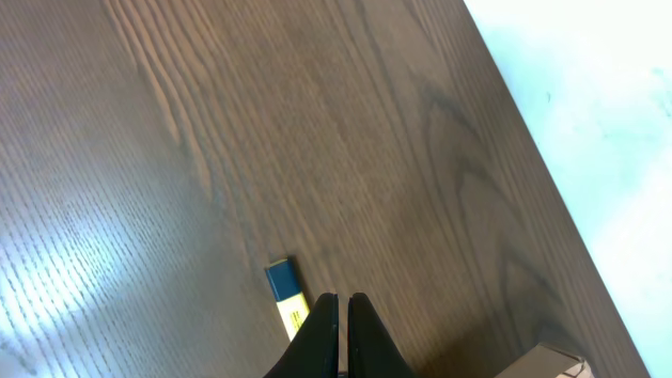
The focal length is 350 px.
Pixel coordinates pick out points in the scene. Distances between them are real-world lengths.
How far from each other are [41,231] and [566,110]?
0.505 metres

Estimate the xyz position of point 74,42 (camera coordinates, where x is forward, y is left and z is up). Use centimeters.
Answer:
(30.4, 22.9, 12.9)

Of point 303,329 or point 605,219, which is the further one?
point 605,219

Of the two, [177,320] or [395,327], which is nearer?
[177,320]

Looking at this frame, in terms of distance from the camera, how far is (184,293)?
0.311 metres

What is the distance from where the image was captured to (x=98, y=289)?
0.296 metres

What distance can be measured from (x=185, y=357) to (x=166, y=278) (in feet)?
0.237

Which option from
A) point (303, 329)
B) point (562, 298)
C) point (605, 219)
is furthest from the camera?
point (562, 298)

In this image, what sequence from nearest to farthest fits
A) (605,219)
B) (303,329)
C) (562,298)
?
(303,329) → (605,219) → (562,298)

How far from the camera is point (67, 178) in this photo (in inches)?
11.66

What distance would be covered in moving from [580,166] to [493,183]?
0.094 meters

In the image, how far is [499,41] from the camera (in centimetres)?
38.8

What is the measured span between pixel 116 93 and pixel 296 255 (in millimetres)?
219

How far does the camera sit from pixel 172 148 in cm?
31.7

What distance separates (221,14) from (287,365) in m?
0.356

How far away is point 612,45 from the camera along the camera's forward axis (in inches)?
11.47

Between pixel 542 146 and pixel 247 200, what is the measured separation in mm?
342

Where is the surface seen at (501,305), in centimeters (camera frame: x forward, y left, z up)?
(38.4, -18.6, -13.1)

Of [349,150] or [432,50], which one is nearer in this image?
[349,150]

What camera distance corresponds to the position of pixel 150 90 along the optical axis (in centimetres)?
31.6

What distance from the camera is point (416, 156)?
37.2 cm

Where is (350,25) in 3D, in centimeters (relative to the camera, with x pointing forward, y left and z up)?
(36.5, -1.6, 17.3)

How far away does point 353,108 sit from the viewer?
0.360 m
